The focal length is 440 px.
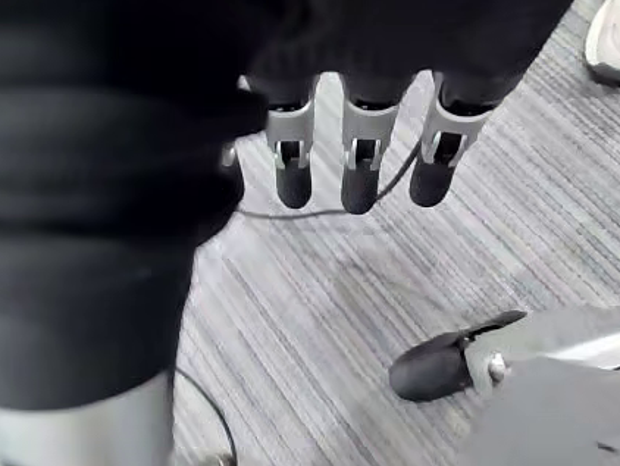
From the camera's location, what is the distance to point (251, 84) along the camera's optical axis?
0.514 ft

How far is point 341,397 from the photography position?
587 millimetres

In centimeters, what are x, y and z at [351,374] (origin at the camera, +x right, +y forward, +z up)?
(5.7, 59.0, -19.1)

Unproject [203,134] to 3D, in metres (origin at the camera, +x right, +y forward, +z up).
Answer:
(-0.018, 0.077, 0.017)

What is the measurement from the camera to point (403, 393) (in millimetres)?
550

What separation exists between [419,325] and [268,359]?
8.49 inches

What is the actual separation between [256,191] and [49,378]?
0.612m

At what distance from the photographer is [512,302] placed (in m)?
0.559

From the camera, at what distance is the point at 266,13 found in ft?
0.253

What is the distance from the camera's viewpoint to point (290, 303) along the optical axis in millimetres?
632

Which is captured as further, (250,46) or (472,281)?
(472,281)

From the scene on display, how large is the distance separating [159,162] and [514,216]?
576mm

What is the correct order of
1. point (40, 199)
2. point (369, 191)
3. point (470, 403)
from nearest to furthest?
point (40, 199), point (369, 191), point (470, 403)

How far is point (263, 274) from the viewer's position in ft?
2.140

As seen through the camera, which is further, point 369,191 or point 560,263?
point 560,263

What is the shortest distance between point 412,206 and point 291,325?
0.766 feet

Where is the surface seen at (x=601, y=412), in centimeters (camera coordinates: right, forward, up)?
(12.8, 19.7, -7.9)

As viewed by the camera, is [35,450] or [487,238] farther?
[487,238]

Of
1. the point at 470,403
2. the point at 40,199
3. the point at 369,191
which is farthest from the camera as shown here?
the point at 470,403

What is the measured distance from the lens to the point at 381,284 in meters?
0.605

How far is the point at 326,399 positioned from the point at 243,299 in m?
0.188

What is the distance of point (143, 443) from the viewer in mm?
97

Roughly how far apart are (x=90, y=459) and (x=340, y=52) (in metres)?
0.108
